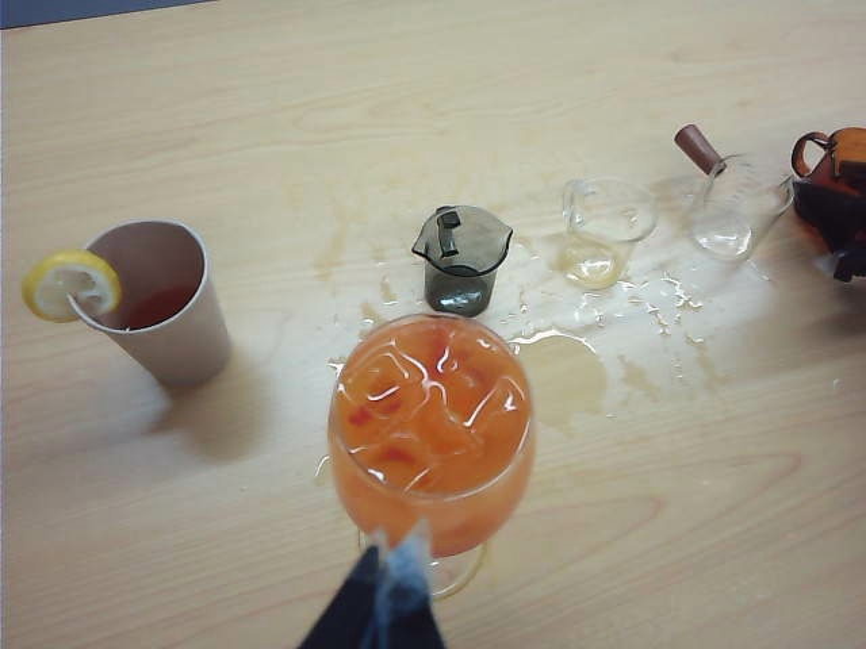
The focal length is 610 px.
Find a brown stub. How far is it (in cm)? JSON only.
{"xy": [697, 148], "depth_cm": 48.3}
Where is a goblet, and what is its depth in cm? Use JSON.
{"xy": [430, 421], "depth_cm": 19.6}
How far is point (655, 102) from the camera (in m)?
0.571
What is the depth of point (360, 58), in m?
0.583
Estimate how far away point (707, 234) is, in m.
0.494
